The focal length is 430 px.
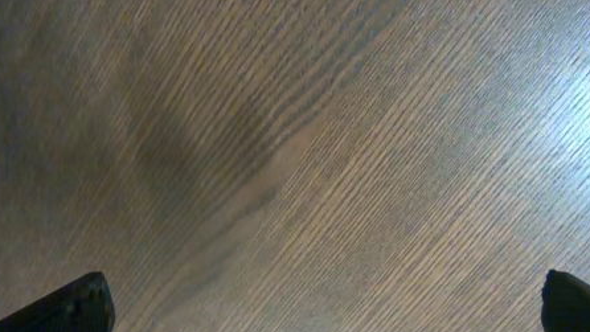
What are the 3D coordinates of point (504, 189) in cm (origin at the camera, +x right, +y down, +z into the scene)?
(9.5, 1.1, 19.0)

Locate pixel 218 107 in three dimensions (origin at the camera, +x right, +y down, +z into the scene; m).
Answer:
(-0.035, -0.027, 0.198)

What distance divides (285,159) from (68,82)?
108 millimetres

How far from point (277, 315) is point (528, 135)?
14.8 centimetres

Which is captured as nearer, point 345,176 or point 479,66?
point 479,66

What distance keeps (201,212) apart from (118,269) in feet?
0.185

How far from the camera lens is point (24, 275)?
236mm

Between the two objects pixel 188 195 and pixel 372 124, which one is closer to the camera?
pixel 372 124

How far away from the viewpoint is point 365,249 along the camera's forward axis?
0.207m

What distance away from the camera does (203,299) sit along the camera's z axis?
8.89 inches

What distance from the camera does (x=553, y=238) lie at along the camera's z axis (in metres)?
0.192

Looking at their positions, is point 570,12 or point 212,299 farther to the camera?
point 212,299

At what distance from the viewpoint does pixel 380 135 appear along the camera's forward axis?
19.1cm

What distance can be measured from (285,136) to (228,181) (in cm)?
3.5

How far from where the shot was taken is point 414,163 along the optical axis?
0.631 feet

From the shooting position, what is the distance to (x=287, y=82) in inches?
7.51

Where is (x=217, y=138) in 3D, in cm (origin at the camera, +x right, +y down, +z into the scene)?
(-3.6, -1.3, 20.2)

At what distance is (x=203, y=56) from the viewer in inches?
7.58

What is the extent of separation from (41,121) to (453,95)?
0.635 ft

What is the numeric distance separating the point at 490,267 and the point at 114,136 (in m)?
0.189

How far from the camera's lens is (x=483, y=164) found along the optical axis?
18.8 centimetres
